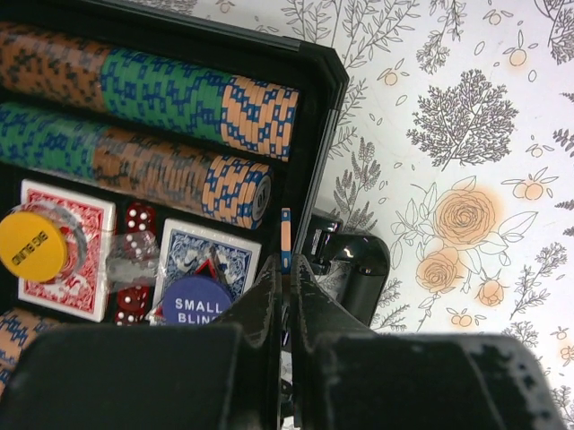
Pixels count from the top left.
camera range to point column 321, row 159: 179 millimeters.
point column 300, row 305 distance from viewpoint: 89 millimeters.
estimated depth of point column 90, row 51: 188 millimeters.
